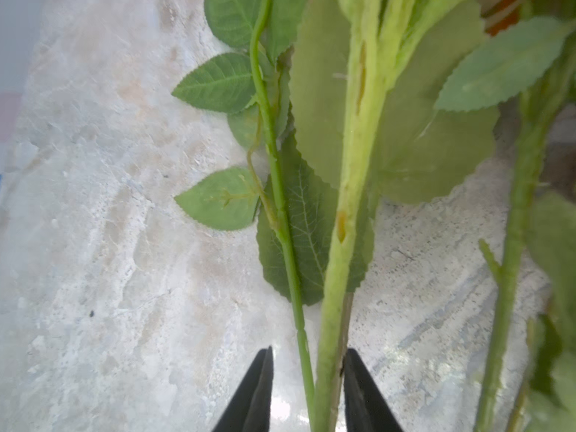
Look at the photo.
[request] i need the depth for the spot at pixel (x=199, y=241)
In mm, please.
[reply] roughly 147 mm
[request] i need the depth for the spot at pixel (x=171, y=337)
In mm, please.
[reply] roughly 148 mm
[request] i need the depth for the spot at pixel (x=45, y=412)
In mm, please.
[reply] roughly 161 mm
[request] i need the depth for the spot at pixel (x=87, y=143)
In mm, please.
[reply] roughly 164 mm
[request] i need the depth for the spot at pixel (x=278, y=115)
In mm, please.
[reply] roughly 131 mm
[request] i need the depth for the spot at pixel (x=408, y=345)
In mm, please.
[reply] roughly 123 mm
